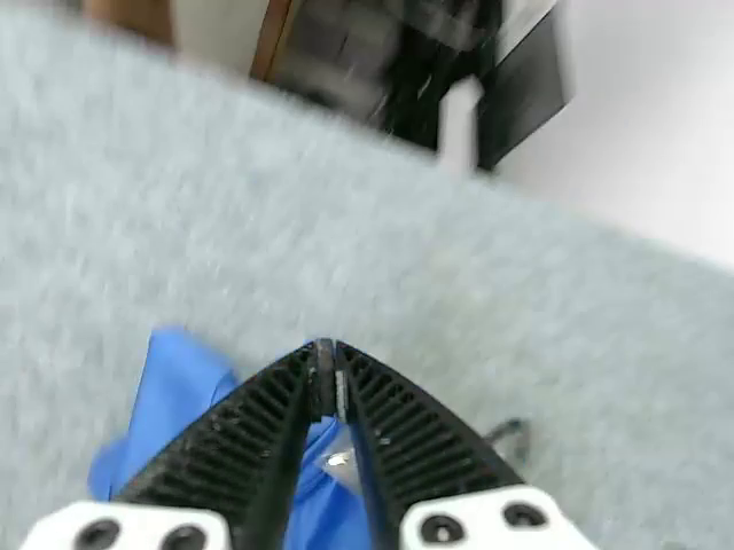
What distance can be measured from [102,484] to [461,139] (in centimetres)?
96.6

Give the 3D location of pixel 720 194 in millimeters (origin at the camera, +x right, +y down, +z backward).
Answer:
(453, -92, -643)

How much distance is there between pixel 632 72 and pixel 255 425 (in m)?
0.868

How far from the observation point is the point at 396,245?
402 mm

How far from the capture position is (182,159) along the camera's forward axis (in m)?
0.373

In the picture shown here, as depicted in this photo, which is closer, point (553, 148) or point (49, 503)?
point (49, 503)

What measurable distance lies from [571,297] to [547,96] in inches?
24.40

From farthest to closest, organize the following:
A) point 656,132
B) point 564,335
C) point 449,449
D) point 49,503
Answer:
point 656,132 → point 564,335 → point 49,503 → point 449,449

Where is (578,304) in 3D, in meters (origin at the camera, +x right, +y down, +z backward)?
(0.188, 0.029, -0.435)

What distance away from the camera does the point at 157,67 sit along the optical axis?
0.396m

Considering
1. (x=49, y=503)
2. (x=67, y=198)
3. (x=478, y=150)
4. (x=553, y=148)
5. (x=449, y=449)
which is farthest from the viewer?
(x=478, y=150)

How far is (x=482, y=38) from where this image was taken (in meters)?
1.131

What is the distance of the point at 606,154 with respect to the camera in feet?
2.665

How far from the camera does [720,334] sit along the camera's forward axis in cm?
47.2

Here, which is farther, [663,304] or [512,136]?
[512,136]

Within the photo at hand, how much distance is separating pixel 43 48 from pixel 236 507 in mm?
403

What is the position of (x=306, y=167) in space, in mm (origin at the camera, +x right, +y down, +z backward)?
(-35, -78, -403)

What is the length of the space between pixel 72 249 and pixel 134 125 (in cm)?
10.2

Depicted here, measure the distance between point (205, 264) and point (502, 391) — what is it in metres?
0.229

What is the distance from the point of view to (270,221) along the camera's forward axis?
0.376 meters

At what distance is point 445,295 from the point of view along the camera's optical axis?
39.8cm

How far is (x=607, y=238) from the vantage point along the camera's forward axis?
18.62 inches

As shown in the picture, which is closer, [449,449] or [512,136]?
[449,449]
